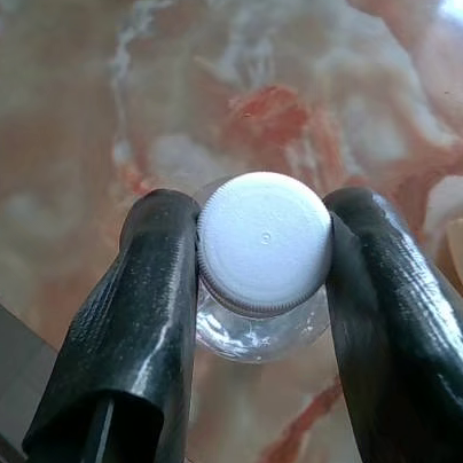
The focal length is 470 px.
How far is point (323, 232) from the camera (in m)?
0.093
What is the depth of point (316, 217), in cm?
9.4
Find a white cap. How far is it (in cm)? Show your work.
Position in the image: (264, 228)
Opposite edges: (264, 172), (264, 315)
Apparent size = 315 − 172 = 143 px
Physical size ≈ 2.9 cm
Distance from the camera = focal length × physical size / apparent size = 470 × 2.9 / 143 = 9.5 cm
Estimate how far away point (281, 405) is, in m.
0.196
